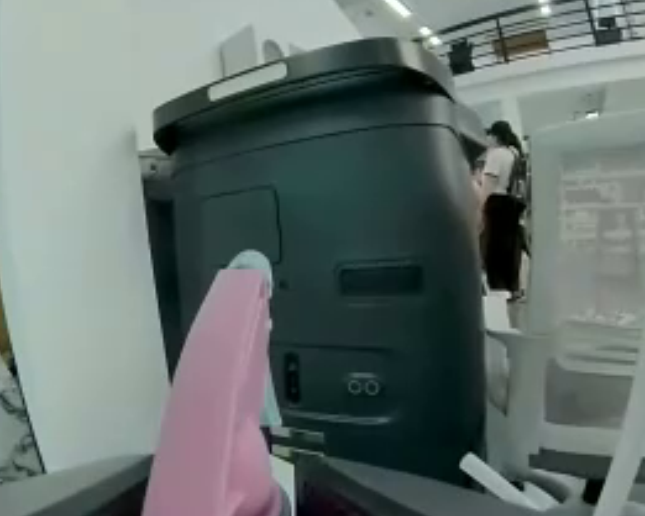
- In the actual world, the point at (455, 413) is how far from the point at (522, 95)?
- about 553.2cm
- Let me know the depth of the point at (67, 206).
- about 49.5cm
- Does the camera see the point at (522, 95) from a shorter distance than the point at (455, 413)?
- no
- Based on this photo, what's the distance between the point at (218, 460) and the point at (364, 228)?
- about 48.5cm
- Range to the point at (63, 48)?
- about 47.9cm
- Estimate how far from the lens the point at (364, 228) is.
- about 53.3cm
- Which is farther away in this picture, the point at (218, 460) or the point at (465, 50)?
- the point at (465, 50)
